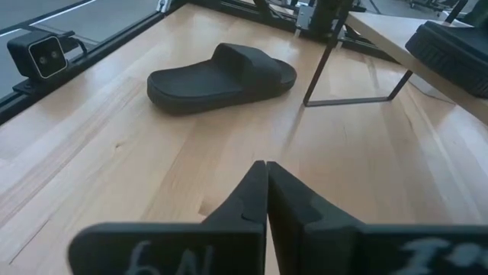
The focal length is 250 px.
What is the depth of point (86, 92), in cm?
32.4
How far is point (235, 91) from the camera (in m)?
0.346
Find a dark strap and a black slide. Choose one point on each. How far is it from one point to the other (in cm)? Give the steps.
Dark strap: pixel (242, 61), depth: about 34.6 cm
Black slide: pixel (242, 77), depth: about 35.1 cm
Gap across the image: about 2.1 cm
Depth gap = 35.1 - 34.6 = 0.5 cm
Distance = sqrt(gap across the image^2 + depth gap^2) = sqrt(2.1^2 + 0.5^2) = 2.2 cm
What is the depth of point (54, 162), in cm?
24.4
